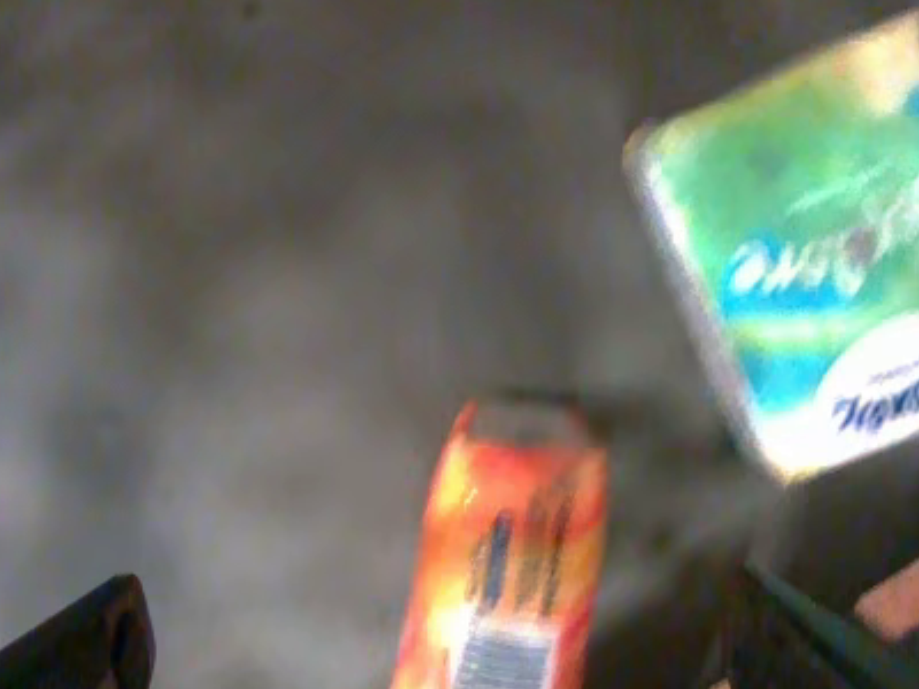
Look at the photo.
**How far is the packet at pixel (812, 189) laterally from where the fingertips are? Tell me briefly.**
Something like 6.5 cm to the right.

**How far must the end effector move forward until its tips are level with the packet at pixel (812, 189)? Tell me briefly.**
Approx. 5.9 cm.

**quick one: wrist camera frame, up or down for the fingers to point at the packet at pixel (812, 189)
Tell me briefly.**
Up, as the camera sees it.

